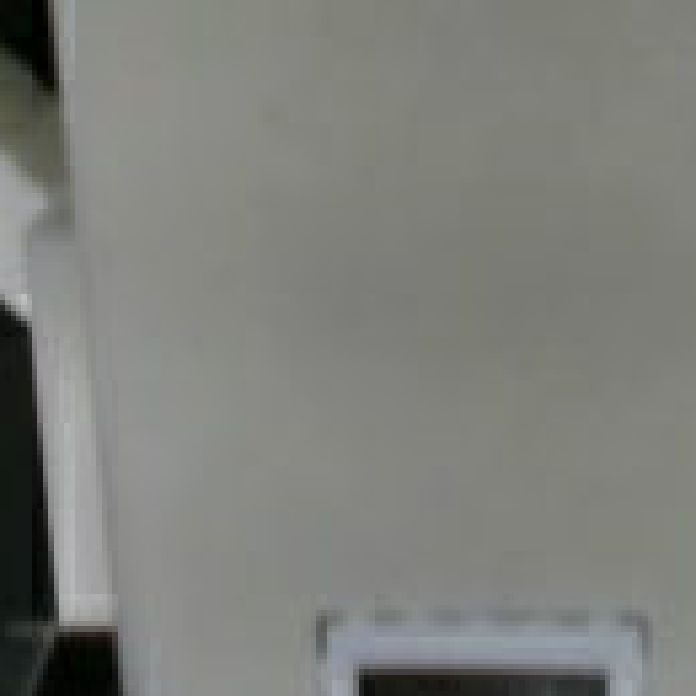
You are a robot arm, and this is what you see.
### Does point [13, 543] fall at a range of less than 0.4 metres from the camera? Yes or no?
yes

### For this image, determine the depth of point [2, 372]. Tell me briefly.
The picture puts point [2, 372] at a depth of 0.255 metres.

### How far from the camera would you say point [18, 447] is? Answer in a sentence.
In this image, the depth of point [18, 447] is roughly 0.259 metres.

